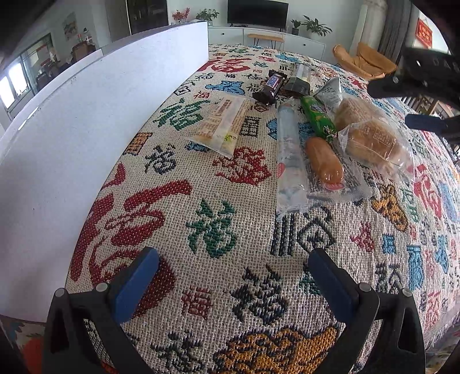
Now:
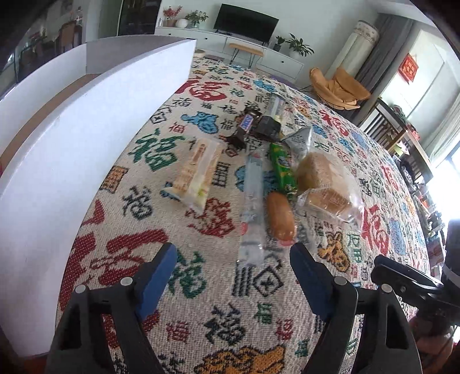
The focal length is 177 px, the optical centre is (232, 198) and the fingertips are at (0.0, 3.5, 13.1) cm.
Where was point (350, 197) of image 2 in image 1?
[397, 138]
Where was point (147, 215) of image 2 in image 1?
[170, 169]
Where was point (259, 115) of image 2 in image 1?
[285, 77]
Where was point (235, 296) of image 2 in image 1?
[275, 256]
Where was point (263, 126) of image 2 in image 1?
[290, 84]
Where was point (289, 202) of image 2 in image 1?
[331, 145]
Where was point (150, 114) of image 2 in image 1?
[174, 89]
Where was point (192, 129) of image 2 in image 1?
[217, 94]
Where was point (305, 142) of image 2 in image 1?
[336, 93]
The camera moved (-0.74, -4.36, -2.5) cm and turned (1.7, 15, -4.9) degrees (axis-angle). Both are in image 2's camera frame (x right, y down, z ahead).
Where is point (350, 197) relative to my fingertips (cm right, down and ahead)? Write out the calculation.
In image 1: (397, 138)
Lens distortion: too large to triangulate
Depth ~ 17.6 cm
Right of the camera ~ 13.9 cm
Down from the camera ~ -0.1 cm
From the fingertips = (right, down, depth) - fingertips = (13.9, -0.1, 17.6) - (0.0, 3.5, 13.1) = (13.9, -3.6, 4.5) cm
Between the fingers? no
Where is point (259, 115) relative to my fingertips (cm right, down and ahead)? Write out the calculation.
In image 1: (285, 77)
Lens distortion: too large to triangulate
Depth ~ 28.0 cm
Right of the camera ~ 4.7 cm
Down from the camera ~ -14.2 cm
From the fingertips = (right, down, depth) - fingertips = (4.7, -14.2, 28.0) - (0.0, 3.5, 13.1) = (4.7, -17.7, 14.9) cm
Between the fingers? no
